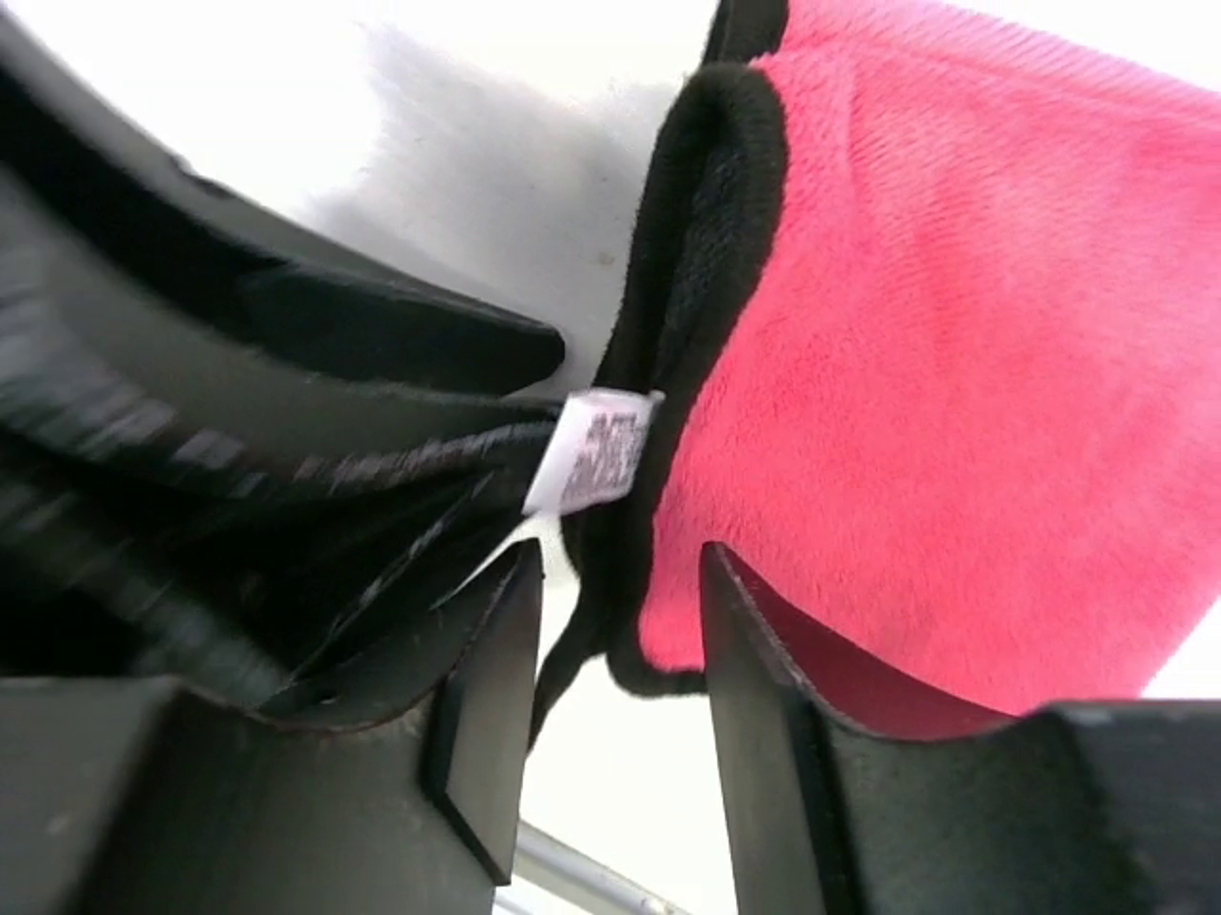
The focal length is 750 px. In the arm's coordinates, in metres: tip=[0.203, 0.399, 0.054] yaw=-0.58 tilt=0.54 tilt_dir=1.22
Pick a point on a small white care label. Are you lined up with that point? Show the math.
Small white care label: pixel (592, 458)
Spot straight below the gripper: (628, 529)
Gap right in the image ≈ -0.004 m
Gap up in the image ≈ 0.022 m
Image right, in the arm's axes = (cos(yaw), sin(yaw)) = (cos(-0.58), sin(-0.58)) = (0.836, -0.548)
Image up, in the arm's axes = (-sin(yaw), cos(yaw)) = (0.548, 0.836)
Move = gap right · image right + gap up · image up = -0.004 · (0.836, -0.548) + 0.022 · (0.548, 0.836) = (0.009, 0.021) m
Target = tip + move = (0.203, 0.399) + (0.009, 0.021) = (0.212, 0.420) m
Length of the move = √(0.009² + 0.021²) = 0.023 m
Lined up (within 0.02 m)? 0.023 ≥ 0.02, so no
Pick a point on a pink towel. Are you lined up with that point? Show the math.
Pink towel: pixel (922, 315)
Spot straight below the gripper: (628, 529)
Gap right in the image ≈ 0.057 m
Gap up in the image ≈ 0.046 m
Image right, in the arm's axes = (cos(yaw), sin(yaw)) = (cos(-0.58), sin(-0.58)) = (0.836, -0.548)
Image up, in the arm's axes = (-sin(yaw), cos(yaw)) = (0.548, 0.836)
Move = gap right · image right + gap up · image up = 0.057 · (0.836, -0.548) + 0.046 · (0.548, 0.836) = (0.073, 0.007) m
Target = tip + move = (0.203, 0.399) + (0.073, 0.007) = (0.276, 0.406) m
Length of the move = √(0.073² + 0.007²) = 0.073 m
Lined up (within 0.02 m)? 0.073 ≥ 0.02, so no
